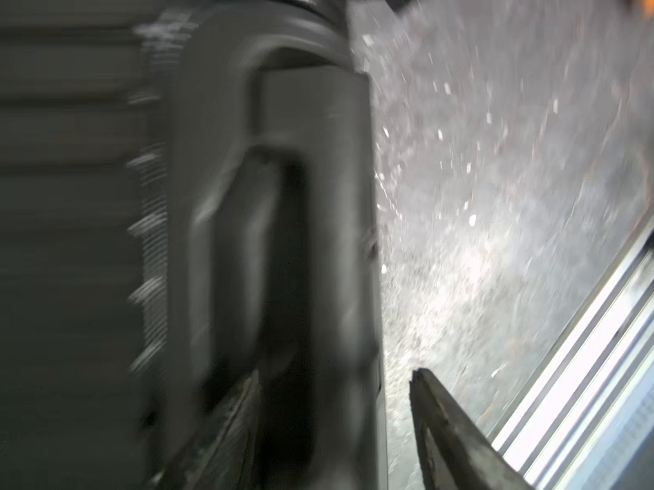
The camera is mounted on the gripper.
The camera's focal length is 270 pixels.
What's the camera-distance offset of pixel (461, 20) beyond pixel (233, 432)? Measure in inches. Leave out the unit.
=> 9.1
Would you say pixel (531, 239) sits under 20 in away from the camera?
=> yes
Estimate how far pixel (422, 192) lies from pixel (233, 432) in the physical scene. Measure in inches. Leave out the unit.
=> 11.2
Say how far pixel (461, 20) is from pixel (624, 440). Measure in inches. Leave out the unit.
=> 18.9
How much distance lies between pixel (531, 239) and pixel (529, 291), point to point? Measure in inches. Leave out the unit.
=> 2.2
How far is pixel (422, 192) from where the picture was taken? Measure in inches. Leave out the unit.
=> 12.0
